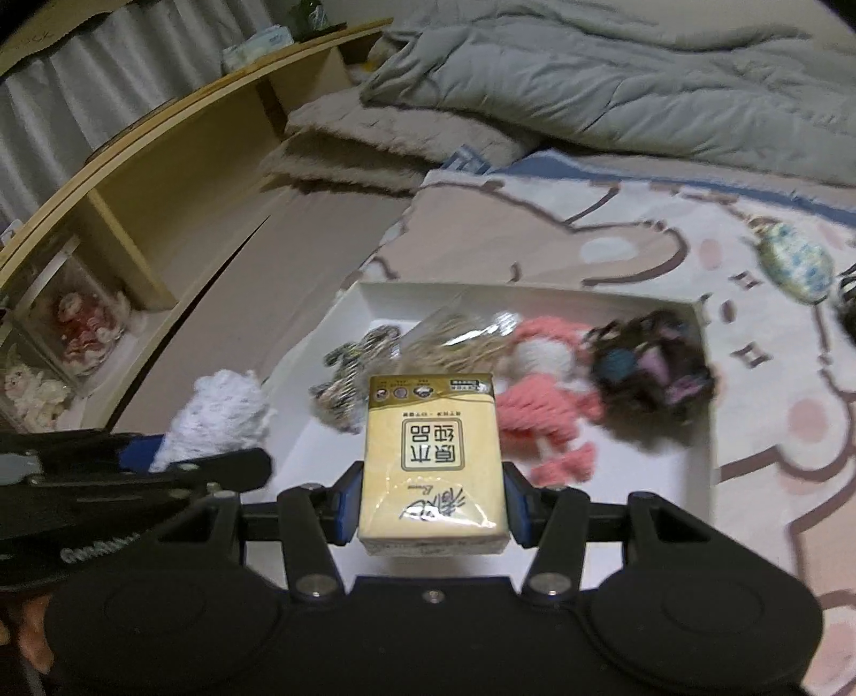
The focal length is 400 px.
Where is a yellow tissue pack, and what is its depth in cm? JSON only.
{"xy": [432, 479], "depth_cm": 12.6}
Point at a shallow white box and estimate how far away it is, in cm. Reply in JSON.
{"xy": [673, 464], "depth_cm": 22.8}
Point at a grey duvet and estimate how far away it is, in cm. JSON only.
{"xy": [705, 116], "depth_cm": 42.5}
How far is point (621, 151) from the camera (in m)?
0.54
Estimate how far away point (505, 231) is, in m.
0.44
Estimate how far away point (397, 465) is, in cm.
13.0
